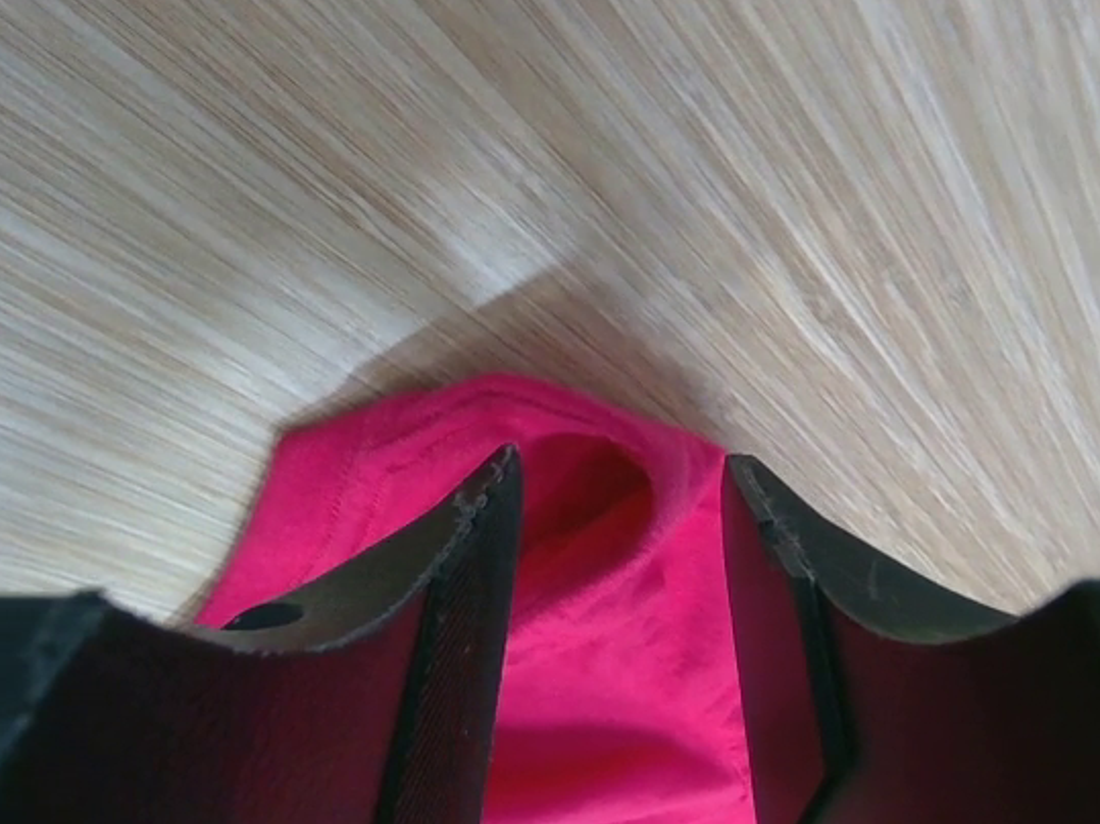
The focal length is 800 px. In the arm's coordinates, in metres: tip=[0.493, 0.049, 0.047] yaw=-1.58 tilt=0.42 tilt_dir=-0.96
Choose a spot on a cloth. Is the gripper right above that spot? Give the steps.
Cloth: pixel (605, 710)
Going straight down, the gripper lands at: (597, 407)
Gap right in the picture ≈ 0.001 m
Gap up in the picture ≈ -0.129 m
Picture right, in the arm's axes = (cos(yaw), sin(yaw)) = (cos(-1.58), sin(-1.58)) = (-0.009, -1.000)
Picture up, in the arm's axes = (-sin(yaw), cos(yaw)) = (1.000, -0.009)
Move = gap right × picture right + gap up × picture up = 0.001 × (-0.009, -1.000) + (-0.129) × (1.000, -0.009) = (-0.129, 0.000) m
Goal = tip + move = (0.493, 0.049) + (-0.129, 0.000) = (0.364, 0.049) m
Distance to move = √((-0.129)² + 0.000²) = 0.129 m
Lined up (within 0.02 m)? 0.129 ≥ 0.02, so no
